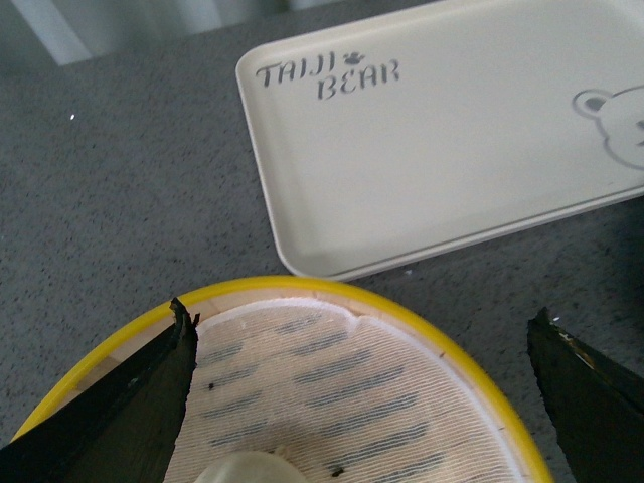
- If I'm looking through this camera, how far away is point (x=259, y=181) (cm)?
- Around 30.8 centimeters.
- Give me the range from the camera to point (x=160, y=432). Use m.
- 0.083 meters or so.
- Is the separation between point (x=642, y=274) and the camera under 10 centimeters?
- no
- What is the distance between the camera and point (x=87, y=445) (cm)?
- 6.0 centimeters or so.
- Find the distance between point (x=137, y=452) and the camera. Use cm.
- It's about 7.4 centimeters away.
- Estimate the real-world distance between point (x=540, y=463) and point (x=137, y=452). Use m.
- 0.137 meters
